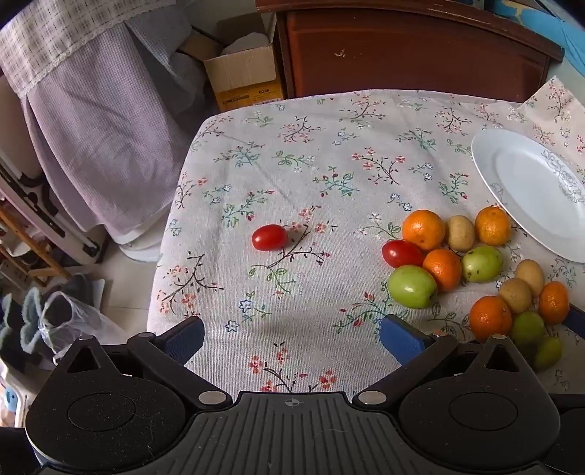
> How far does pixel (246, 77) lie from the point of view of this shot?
Roughly 41.1 cm.
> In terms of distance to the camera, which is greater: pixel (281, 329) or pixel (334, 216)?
Pixel (334, 216).
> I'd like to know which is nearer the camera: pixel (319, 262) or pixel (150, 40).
Pixel (319, 262).
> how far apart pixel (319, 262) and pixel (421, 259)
Roughly 7.4 cm.
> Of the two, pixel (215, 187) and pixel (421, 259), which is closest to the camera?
Pixel (421, 259).
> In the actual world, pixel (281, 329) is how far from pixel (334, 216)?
Roughly 10.4 cm.
